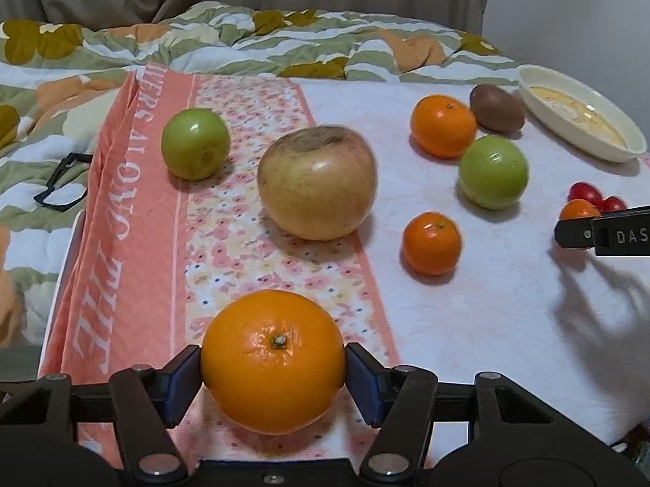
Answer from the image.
Out of the bowl seen at column 531, row 76 and the large orange seen at column 273, row 353, which one is the farther away? The bowl.
Tell me the width of the large orange seen at column 273, row 353 in the real world. 53 mm.
From the camera, how far is the green apple seen at column 494, row 172? 231 mm.
